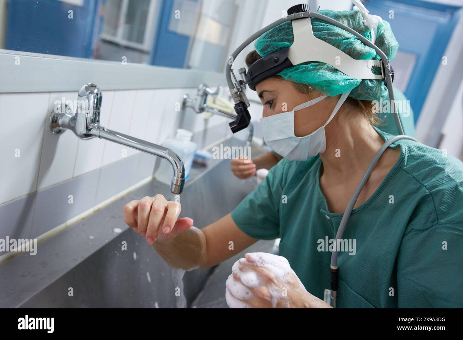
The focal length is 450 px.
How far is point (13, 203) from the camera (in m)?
0.709
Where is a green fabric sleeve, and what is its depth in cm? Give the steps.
Position in the image: (262, 207)
Edge pixels: (251, 236), (281, 161)
Apparent span = sqrt((281 - 251)**2 + (236 - 161)**2) = 81 px
Real span ~ 17.0 cm
Depth = focal length * real span / apparent span = 450 * 17.0 / 81 = 94.4 cm
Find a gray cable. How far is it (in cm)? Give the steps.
Position in the image: (359, 190)
Edge pixels: (331, 265), (399, 134)
Apparent span = sqrt((399 - 331)**2 + (265 - 134)**2) = 148 px
Real span ~ 25.2 cm
Depth = focal length * real span / apparent span = 450 * 25.2 / 148 = 76.6 cm
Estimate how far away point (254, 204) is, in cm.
95.0
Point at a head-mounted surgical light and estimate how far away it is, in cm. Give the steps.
Position in the image: (303, 55)
Edge pixels: (225, 70), (382, 52)
Apparent span = sqrt((382 - 225)**2 + (70 - 52)**2) = 158 px
Real span ~ 27.9 cm
Depth = focal length * real span / apparent span = 450 * 27.9 / 158 = 79.5 cm
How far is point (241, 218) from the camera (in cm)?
94.4
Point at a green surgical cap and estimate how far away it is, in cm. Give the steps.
Position in the image: (340, 41)
Edge pixels: (254, 44), (391, 59)
Apparent span = sqrt((391 - 254)**2 + (59 - 44)**2) = 138 px
Real span ~ 24.5 cm
Depth = focal length * real span / apparent span = 450 * 24.5 / 138 = 79.9 cm
